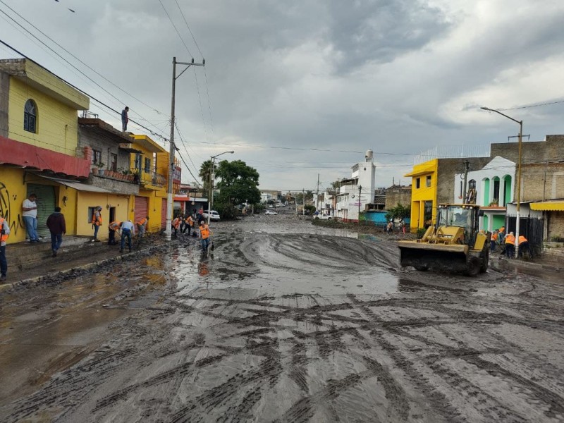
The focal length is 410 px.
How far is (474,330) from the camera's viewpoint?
22.8 feet

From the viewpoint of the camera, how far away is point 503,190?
32.6 m

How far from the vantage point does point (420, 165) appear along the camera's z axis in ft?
141

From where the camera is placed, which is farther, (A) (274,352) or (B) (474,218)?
(B) (474,218)

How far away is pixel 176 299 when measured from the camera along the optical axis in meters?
8.82

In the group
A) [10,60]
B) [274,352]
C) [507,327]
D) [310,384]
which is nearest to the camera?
[310,384]

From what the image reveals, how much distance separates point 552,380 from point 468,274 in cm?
925

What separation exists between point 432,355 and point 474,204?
10796 mm

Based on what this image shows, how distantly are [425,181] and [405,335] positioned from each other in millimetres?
38078

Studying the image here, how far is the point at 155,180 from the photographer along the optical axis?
98.4 ft

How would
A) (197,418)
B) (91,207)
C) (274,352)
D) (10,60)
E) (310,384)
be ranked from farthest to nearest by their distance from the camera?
1. (91,207)
2. (10,60)
3. (274,352)
4. (310,384)
5. (197,418)

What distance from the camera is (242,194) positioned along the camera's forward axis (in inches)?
3022

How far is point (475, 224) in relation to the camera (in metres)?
14.8

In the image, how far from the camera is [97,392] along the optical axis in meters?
4.24

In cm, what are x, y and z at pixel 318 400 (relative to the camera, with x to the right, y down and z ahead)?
(38, 195, 419)

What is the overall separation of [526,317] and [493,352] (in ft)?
9.61

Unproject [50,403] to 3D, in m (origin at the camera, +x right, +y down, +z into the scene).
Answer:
(-2.27, 1.88, 3.98)

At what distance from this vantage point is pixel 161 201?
111ft

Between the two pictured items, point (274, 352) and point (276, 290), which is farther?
point (276, 290)

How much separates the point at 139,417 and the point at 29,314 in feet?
16.0

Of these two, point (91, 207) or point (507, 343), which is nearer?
point (507, 343)

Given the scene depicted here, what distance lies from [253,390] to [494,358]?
3.48 metres

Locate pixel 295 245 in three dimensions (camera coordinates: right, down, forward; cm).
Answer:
(75, 196, 2322)
